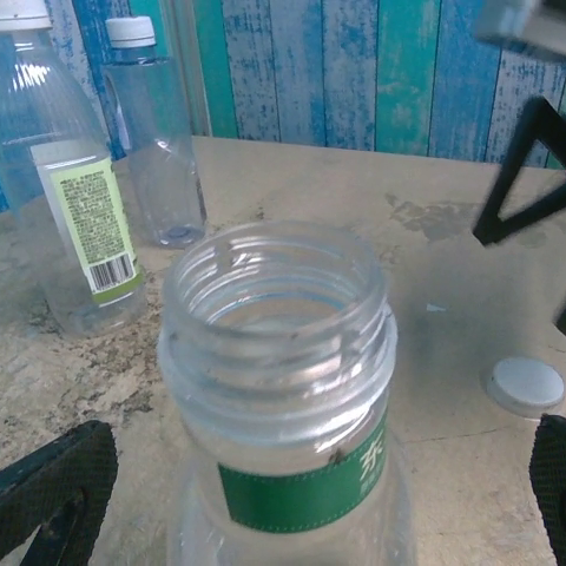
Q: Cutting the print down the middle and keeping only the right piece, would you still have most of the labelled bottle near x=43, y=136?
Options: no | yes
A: no
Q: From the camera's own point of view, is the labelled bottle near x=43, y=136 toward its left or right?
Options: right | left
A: left
